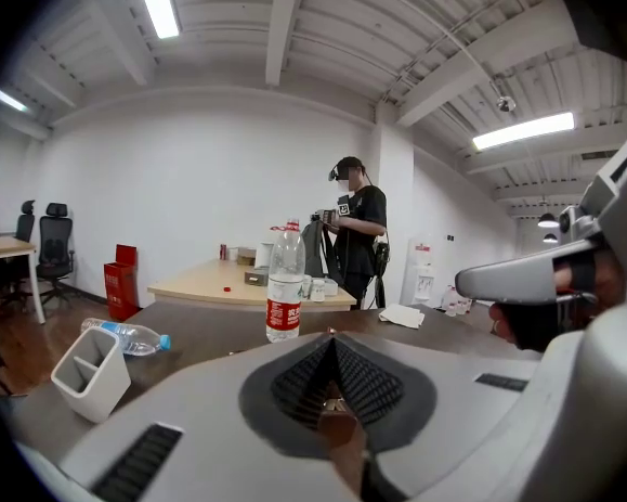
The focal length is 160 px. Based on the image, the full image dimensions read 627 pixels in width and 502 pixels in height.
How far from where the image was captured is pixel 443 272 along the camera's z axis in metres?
2.28

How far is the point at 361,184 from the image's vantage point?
43.96 inches

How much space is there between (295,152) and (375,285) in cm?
149.3

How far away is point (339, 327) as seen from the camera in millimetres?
498

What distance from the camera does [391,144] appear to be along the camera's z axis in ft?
5.23

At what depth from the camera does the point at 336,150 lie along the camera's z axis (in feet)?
5.43

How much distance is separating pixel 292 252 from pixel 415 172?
2418 mm

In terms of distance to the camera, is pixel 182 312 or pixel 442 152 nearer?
pixel 182 312

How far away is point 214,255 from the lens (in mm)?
1467

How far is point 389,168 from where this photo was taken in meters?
1.62

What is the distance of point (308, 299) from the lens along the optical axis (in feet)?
2.42

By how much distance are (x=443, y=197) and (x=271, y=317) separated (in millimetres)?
2977

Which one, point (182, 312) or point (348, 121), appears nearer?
point (182, 312)

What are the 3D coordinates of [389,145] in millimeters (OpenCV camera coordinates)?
(861, -1229, 1590)

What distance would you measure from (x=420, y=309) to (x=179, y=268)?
77.69 inches

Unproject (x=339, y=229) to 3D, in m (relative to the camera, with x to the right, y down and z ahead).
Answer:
(0.183, -0.154, 1.137)

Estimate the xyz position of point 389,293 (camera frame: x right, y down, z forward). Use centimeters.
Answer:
(88.3, 49.8, 176.2)

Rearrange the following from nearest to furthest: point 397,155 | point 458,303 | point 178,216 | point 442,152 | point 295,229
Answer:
point 295,229 → point 178,216 → point 397,155 → point 442,152 → point 458,303

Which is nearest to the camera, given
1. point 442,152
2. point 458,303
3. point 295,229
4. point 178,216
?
point 295,229

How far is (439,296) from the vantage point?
2.32 m

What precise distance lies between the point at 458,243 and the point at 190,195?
3937 millimetres

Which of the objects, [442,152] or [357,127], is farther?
[442,152]

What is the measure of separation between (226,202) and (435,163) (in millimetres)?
2980
